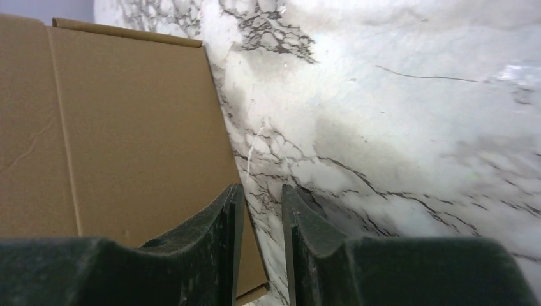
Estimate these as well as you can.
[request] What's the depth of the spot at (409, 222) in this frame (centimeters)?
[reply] Roughly 10.4 centimeters.
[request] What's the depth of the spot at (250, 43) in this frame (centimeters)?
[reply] Roughly 16.8 centimeters.
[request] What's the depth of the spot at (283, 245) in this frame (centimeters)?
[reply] Roughly 16.0 centimeters.
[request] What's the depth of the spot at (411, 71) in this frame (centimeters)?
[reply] Roughly 10.0 centimeters.
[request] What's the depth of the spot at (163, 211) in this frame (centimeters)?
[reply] Roughly 15.3 centimeters.
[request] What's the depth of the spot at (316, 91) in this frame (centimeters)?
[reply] Roughly 13.3 centimeters.
